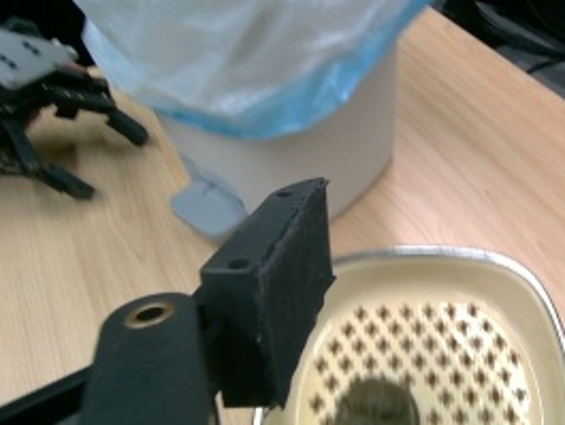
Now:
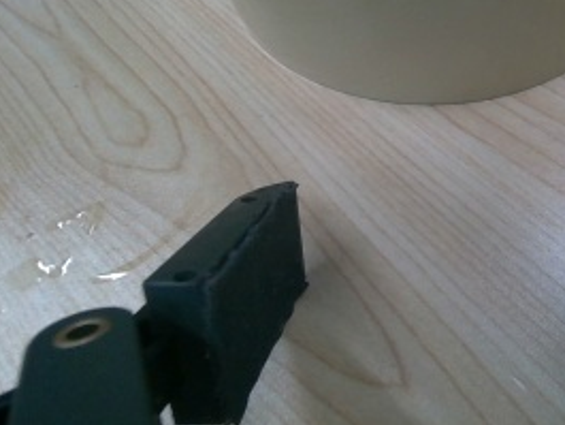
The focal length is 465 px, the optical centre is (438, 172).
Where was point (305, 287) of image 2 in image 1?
on the gripper
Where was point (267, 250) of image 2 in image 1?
on the gripper
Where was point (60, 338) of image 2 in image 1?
on the gripper
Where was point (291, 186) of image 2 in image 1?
on the gripper
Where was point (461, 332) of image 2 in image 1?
out of view
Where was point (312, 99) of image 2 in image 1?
out of view
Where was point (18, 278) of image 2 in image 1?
out of view
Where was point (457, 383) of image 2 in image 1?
out of view
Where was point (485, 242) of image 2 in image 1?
out of view
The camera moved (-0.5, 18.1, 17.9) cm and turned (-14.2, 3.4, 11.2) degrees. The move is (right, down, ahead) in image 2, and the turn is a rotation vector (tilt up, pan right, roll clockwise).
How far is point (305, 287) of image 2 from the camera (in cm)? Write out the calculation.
Same point in image 1: it moves with the camera, so can't triangulate
Depth ≈ 10.1 cm
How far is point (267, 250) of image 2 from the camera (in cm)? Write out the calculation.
Same point in image 1: it moves with the camera, so can't triangulate
Depth ≈ 7.3 cm
